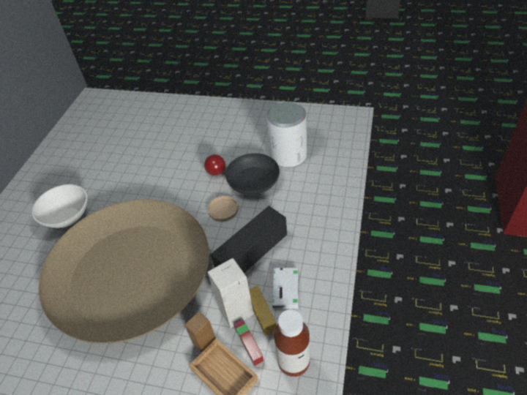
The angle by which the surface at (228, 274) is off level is 0 deg.
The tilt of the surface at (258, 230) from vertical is 90 deg.
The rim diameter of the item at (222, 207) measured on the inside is 53 mm.
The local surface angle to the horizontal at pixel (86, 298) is 0 deg.
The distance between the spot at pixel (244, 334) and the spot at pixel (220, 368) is 57 mm.
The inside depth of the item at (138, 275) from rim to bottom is 31 mm.
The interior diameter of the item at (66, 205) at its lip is 95 mm.
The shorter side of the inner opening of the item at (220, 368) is 44 mm.
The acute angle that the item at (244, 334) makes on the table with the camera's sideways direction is 62 deg.
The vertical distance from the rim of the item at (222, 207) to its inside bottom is 7 mm.
